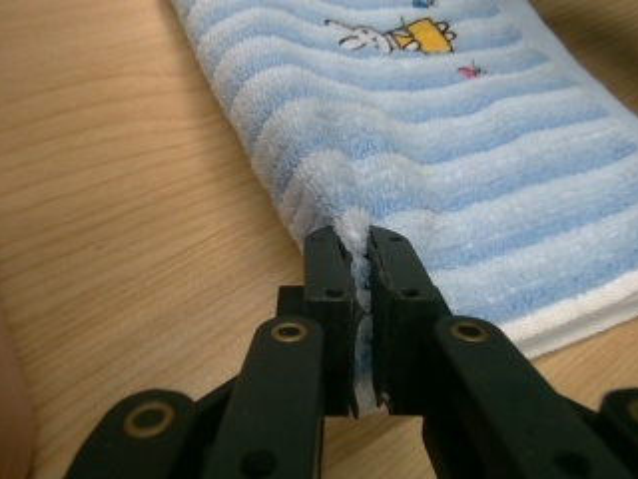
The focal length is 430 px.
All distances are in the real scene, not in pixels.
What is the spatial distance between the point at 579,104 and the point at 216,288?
15.5 centimetres

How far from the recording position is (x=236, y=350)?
11.5 centimetres

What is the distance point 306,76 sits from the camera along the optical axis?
140mm

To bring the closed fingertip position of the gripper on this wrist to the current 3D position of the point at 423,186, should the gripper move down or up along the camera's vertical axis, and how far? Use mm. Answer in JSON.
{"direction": "up", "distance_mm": 23}

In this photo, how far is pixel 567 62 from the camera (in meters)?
0.187

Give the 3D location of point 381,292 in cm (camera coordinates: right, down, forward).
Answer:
(1.2, 1.0, 8.5)

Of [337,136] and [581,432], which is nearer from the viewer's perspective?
[581,432]

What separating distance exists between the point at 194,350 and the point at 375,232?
0.057m

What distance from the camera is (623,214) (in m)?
0.135

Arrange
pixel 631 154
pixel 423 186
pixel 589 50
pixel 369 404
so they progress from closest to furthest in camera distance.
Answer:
pixel 369 404 < pixel 423 186 < pixel 631 154 < pixel 589 50

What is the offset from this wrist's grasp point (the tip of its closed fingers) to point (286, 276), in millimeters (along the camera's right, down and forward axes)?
(-16, 3, 15)

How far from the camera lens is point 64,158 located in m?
0.141

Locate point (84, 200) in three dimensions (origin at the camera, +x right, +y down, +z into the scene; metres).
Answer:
(-0.074, -0.012, 0.133)

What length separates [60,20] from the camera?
0.179 meters

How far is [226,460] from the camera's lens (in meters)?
0.047

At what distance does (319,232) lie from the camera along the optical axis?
0.099 m

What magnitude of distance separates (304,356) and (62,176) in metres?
0.115

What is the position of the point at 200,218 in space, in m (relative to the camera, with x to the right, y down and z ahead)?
(-0.037, -0.007, 0.135)

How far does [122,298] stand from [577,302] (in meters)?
0.120

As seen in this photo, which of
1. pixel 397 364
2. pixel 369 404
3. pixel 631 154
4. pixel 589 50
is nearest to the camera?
pixel 397 364

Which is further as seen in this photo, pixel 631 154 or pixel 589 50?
pixel 589 50

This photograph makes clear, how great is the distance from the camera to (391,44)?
18.1 centimetres

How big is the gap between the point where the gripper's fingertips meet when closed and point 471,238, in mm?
38

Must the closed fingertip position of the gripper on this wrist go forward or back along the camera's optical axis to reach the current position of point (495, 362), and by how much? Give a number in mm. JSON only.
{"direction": "back", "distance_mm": 50}

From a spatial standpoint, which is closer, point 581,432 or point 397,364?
point 581,432
